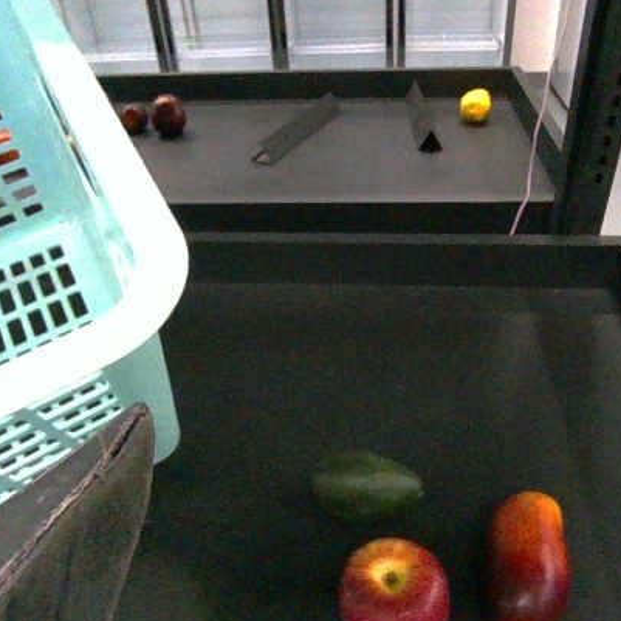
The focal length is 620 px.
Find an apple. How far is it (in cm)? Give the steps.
Location: (392, 593)
Edge pixels: (339, 596), (449, 596)
Apparent size = 449 - 339 = 110 px
Physical size: about 7.8 cm
Depth = focal length * physical size / apparent size = 620 * 7.8 / 110 = 44.0 cm
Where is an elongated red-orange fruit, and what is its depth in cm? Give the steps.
Location: (531, 561)
Edge pixels: (488, 566), (570, 566)
Apparent size = 570 - 488 = 82 px
Physical size: about 6.2 cm
Depth = focal length * physical size / apparent size = 620 * 6.2 / 82 = 46.9 cm
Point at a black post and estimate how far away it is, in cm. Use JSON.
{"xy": [614, 65], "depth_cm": 71.2}
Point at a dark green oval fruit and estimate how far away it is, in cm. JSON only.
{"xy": [366, 485], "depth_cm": 52.6}
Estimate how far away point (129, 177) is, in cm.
22.5
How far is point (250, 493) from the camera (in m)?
0.571
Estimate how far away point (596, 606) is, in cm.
47.5
